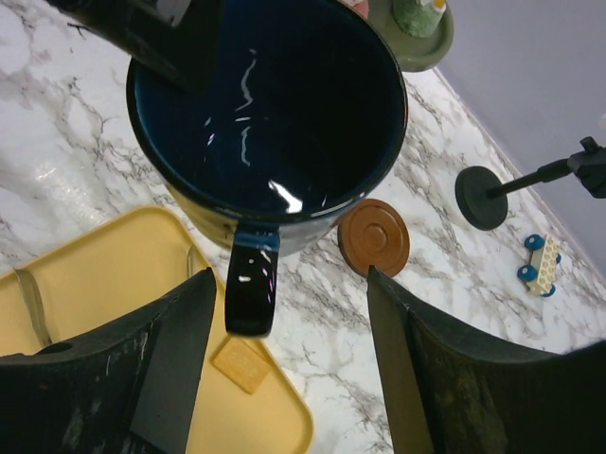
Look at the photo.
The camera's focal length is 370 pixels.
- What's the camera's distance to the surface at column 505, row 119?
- 65.0 centimeters
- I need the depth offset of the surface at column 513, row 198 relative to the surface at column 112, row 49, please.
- 25.3 centimeters
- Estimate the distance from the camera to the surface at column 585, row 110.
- 56.5 centimeters
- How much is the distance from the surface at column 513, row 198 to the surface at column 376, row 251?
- 33.8 centimeters
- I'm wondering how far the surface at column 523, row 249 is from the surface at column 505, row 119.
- 23.0 centimeters
